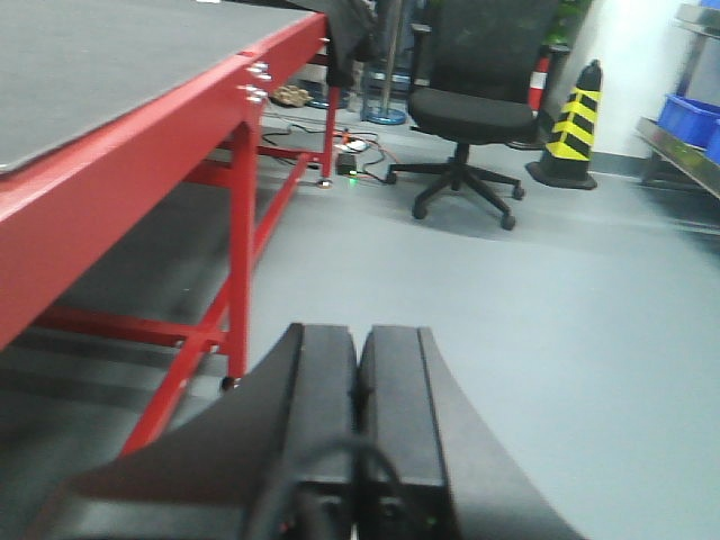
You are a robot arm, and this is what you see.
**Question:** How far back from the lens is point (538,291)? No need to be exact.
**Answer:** 1.9 m

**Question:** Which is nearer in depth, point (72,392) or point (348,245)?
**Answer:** point (72,392)

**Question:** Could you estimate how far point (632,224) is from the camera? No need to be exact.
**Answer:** 2.5 m

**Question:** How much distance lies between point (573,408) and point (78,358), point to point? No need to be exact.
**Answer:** 1.3 m

